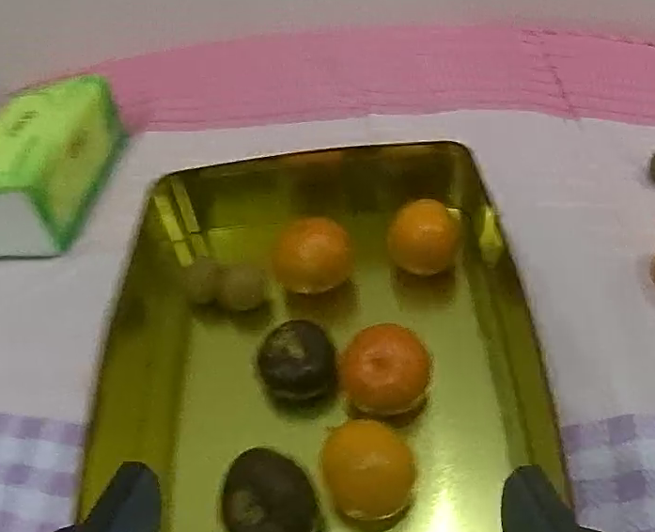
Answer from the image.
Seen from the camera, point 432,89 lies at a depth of 43.5 cm.
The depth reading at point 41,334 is 30.7 cm.
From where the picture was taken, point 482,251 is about 29.4 cm away.
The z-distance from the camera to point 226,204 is 33.2 cm.
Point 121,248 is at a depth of 34.8 cm.
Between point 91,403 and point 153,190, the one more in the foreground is point 91,403.
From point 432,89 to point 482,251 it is 19.2 cm.
